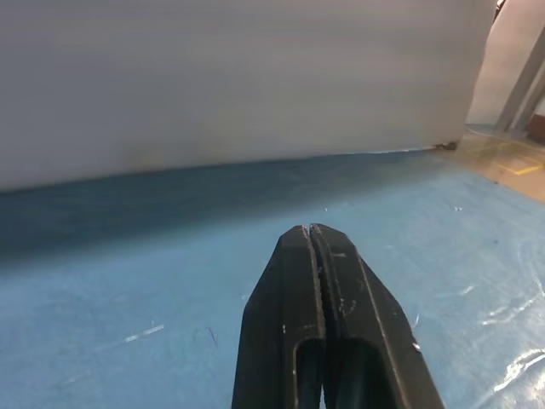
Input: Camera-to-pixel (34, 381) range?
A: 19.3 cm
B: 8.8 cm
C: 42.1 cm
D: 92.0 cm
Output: A: 19.3 cm
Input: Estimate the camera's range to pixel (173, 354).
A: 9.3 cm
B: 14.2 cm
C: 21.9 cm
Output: C: 21.9 cm
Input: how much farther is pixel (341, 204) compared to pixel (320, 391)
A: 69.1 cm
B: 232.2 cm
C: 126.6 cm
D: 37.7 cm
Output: D: 37.7 cm
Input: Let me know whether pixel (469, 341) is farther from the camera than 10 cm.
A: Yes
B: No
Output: A: Yes
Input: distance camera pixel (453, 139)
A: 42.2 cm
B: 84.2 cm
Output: B: 84.2 cm
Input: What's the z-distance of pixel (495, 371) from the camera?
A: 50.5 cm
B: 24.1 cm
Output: B: 24.1 cm
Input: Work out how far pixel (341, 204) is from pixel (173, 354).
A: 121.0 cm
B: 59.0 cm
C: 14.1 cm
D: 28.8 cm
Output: D: 28.8 cm
